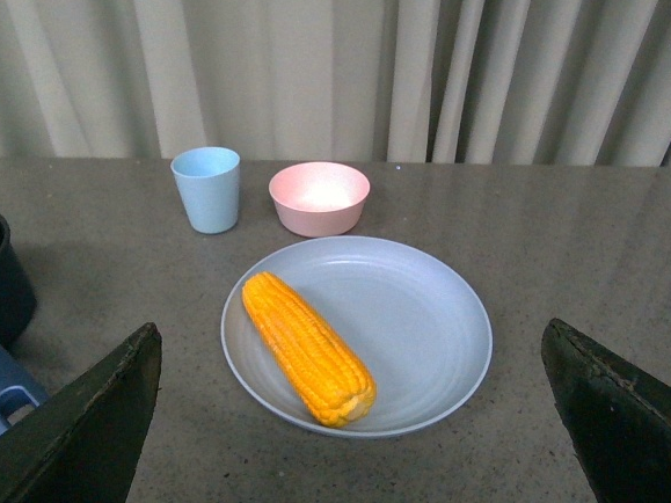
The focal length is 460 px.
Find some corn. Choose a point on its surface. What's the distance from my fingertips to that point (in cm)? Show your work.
Where the fingertips would meet: at (348, 333), depth ~ 10.0 cm
Corn: at (328, 376), depth ~ 31.8 cm
Ahead = object depth - fingertip depth = 31.8 - 10.0 = 21.8 cm
Right of the fingertips ~ 0.3 cm
Down from the fingertips ~ 7.8 cm
Total distance = sqrt(ahead**2 + right**2 + down**2) = sqrt(21.8**2 + 0.3**2 + 7.8**2) = 23.2 cm
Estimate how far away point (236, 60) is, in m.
0.658
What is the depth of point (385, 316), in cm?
42.3
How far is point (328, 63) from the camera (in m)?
0.610
